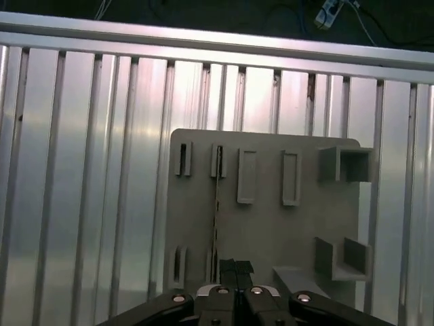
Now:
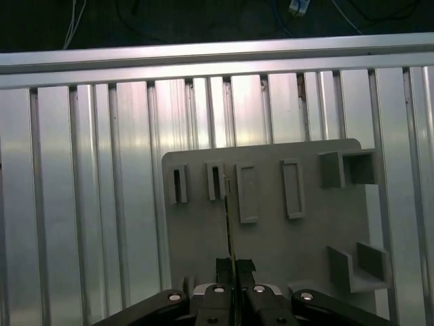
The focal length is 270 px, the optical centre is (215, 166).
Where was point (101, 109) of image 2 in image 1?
[122, 79]
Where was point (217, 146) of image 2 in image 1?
[224, 129]
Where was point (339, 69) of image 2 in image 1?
[350, 76]
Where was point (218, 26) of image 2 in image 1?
[242, 30]
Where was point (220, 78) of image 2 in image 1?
[236, 67]
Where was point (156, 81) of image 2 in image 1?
[177, 62]
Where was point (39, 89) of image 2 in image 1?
[68, 53]
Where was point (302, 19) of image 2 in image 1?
[326, 32]
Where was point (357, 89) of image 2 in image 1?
[364, 96]
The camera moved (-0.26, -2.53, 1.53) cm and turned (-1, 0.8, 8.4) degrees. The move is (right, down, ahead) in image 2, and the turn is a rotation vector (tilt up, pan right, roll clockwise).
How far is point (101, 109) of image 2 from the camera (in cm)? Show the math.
In image 1: (122, 79)
Lens distortion: small
Without the rotation = (122, 79) rotated by (1, -0.8, -8.4) degrees = (105, 88)
Shift in y = 88 - 109 = -21 px
Pixels from centre = 88 - 166 = -78 px
Depth = (focal length · move down - pixels from centre · move ahead) / shift = (270 · (-2.53) - (-78) · 1.53) / (-21) = (-683.1 - (-119.34)) / (-21) = -563.76 / (-21) = 26.8 cm
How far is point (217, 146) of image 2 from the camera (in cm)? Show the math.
In image 1: (224, 129)
Lens distortion: small
Without the rotation = (224, 129) rotated by (1, -0.8, -8.4) degrees = (214, 124)
Shift in y = 124 - 146 = -22 px
Pixels from centre = 124 - 166 = -42 px
Depth = (focal length · move down - pixels from centre · move ahead) / shift = (270 · (-2.53) - (-42) · 1.53) / (-22) = (-683.1 - (-64.26)) / (-22) = -618.84 / (-22) = 28.1 cm
